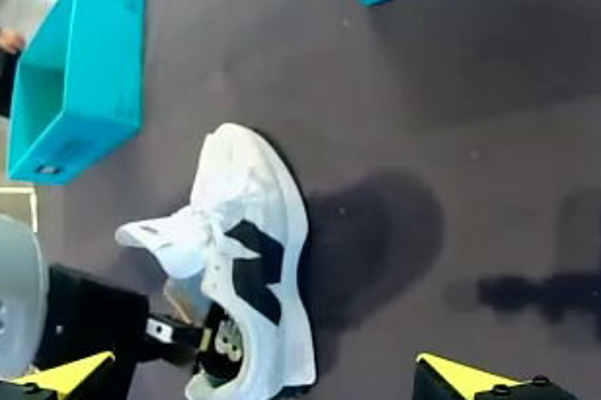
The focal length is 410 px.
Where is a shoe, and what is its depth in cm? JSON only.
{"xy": [242, 229], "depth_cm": 38.0}
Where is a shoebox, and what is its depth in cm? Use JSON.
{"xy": [77, 79], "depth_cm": 54.6}
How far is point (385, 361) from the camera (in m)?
0.34
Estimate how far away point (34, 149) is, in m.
0.63
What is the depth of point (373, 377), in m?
0.35
